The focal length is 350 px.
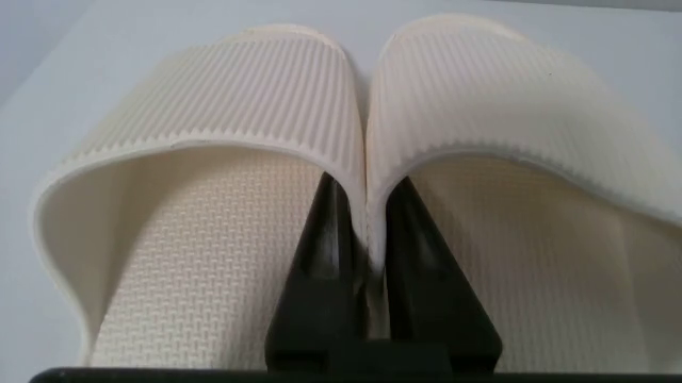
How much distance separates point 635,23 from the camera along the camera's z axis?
219mm

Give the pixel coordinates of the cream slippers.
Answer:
(266, 117)
